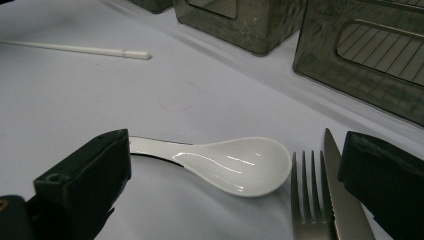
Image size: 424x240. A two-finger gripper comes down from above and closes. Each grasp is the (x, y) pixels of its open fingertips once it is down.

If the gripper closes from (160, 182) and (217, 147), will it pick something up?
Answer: No

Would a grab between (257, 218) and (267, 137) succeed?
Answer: Yes

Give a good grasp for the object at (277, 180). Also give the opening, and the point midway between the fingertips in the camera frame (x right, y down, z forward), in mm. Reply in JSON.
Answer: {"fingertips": [[198, 204], [208, 135]], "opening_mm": 54, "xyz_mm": [-5, 32, 154]}

